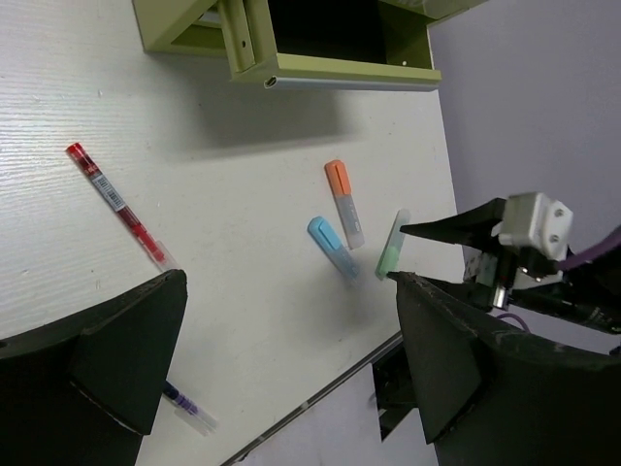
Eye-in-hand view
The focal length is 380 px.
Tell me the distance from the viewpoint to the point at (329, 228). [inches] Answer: 18.2 inches
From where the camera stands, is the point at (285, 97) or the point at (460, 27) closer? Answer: the point at (285, 97)
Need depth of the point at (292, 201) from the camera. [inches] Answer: 17.5 inches
